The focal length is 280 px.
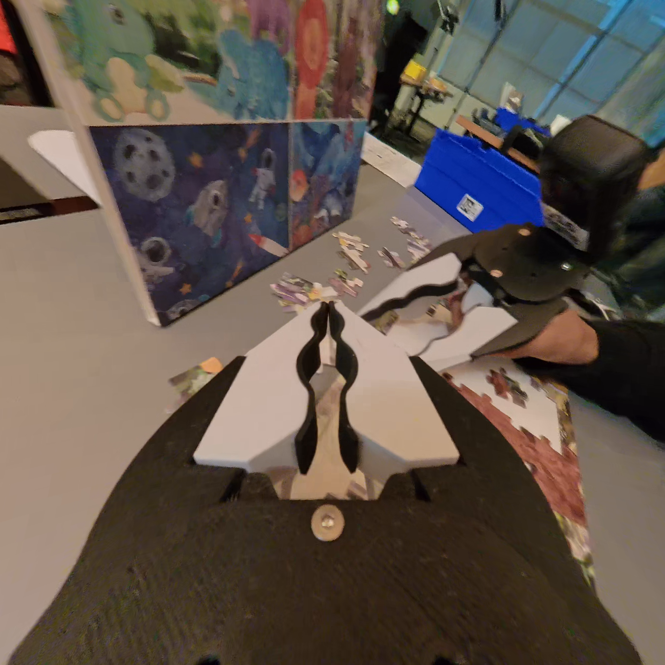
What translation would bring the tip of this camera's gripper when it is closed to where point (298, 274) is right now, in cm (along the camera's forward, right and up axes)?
(12.2, -3.3, 4.3)

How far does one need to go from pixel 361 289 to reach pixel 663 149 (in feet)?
5.394

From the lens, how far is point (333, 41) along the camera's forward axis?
22.5 centimetres

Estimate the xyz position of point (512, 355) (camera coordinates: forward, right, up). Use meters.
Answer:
(0.245, 0.159, -0.020)

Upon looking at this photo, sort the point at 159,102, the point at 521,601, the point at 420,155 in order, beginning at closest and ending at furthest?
1. the point at 521,601
2. the point at 159,102
3. the point at 420,155

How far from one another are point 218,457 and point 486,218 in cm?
59.8

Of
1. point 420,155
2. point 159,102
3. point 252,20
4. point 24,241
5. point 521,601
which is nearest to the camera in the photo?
point 521,601

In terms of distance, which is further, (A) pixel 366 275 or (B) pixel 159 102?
(A) pixel 366 275

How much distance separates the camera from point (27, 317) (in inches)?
6.39

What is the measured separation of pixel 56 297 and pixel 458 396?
0.234m

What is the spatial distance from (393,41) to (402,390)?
2283mm

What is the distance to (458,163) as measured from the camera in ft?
1.687

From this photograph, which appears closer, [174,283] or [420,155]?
[174,283]

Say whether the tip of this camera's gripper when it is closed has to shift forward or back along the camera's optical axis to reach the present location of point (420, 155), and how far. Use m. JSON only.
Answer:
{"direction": "forward", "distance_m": 3.493}

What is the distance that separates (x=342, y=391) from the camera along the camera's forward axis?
0.204 meters

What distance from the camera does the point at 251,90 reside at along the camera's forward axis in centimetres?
17.8

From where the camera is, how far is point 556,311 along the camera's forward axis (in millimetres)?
188

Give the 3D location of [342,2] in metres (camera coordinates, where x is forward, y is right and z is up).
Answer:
(0.217, 0.008, 0.257)

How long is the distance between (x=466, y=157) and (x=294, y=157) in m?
0.413

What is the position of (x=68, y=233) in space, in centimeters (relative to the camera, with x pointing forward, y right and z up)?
(20.8, -19.7, 7.4)

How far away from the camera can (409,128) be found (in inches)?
154.36

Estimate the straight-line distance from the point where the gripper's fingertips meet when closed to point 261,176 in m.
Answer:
0.134

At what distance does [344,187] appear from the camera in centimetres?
34.0

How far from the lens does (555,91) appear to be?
15.371ft

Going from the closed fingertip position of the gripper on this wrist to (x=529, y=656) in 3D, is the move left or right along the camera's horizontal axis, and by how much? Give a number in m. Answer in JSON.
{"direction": "right", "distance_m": 0.026}

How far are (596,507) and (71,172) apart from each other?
527 mm

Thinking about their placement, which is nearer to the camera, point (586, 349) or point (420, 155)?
point (586, 349)
